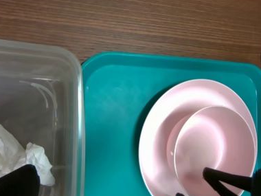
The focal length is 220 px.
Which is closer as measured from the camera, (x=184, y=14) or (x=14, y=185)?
(x=14, y=185)

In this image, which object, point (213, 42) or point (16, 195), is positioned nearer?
point (16, 195)

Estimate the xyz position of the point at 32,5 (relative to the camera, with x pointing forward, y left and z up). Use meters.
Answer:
(0.272, 0.116, 0.109)

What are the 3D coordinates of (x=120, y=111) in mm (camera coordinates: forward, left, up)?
(291, 13, -17)

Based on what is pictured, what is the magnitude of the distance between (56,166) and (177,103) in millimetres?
174

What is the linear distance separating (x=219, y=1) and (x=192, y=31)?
0.249 ft

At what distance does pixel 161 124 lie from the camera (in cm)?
30.0

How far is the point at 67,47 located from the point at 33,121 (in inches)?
3.85

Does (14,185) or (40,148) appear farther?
(40,148)

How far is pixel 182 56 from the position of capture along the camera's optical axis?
0.32 m

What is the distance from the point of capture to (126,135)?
0.29 m

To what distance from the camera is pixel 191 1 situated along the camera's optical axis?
33.0cm

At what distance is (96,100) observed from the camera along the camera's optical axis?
0.930 feet

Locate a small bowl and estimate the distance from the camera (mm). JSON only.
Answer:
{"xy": [214, 142], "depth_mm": 323}

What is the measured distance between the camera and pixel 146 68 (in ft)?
0.99

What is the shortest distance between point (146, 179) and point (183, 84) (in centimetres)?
13.1

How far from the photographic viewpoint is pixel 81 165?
0.18m

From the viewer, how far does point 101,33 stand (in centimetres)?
29.2
